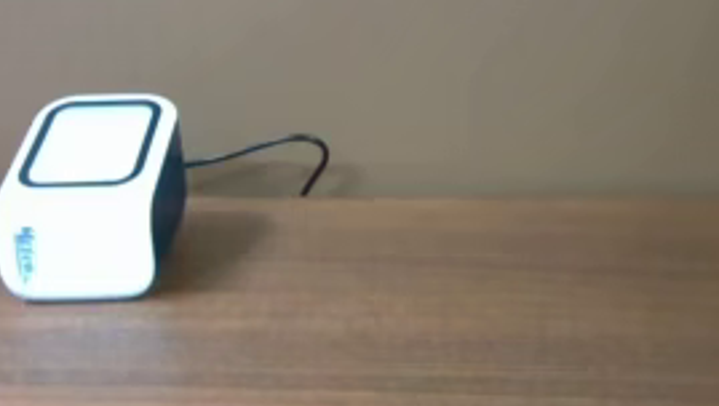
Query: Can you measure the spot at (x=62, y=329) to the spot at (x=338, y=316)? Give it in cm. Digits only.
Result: 14.8
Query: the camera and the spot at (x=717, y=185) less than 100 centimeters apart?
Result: Yes
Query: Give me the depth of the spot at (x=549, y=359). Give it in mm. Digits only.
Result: 432
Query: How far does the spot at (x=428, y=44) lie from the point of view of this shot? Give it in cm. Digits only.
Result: 59.9
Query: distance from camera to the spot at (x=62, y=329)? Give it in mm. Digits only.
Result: 498
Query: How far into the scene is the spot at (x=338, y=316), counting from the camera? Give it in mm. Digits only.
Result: 488
